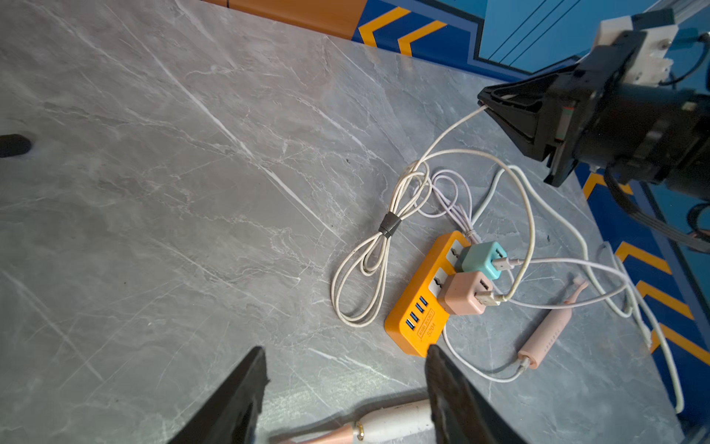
Operator: The orange power strip at (419,311), relative to the gripper: left side or right side?
Robot: right
Operator: Where does the pink adapter at (466,293) sit, left or right, with respect to the gripper?
Robot: right
Operator: Estimate how far the teal adapter at (482,260) sits to the left or right of the gripper tips. In cm, please.
Robot: right by 15.6 centimeters
Operator: After going 13 centimeters forward, am I still short of the teal adapter at (482,260)? Write 1 for yes and 0 for no.
Robot: 1
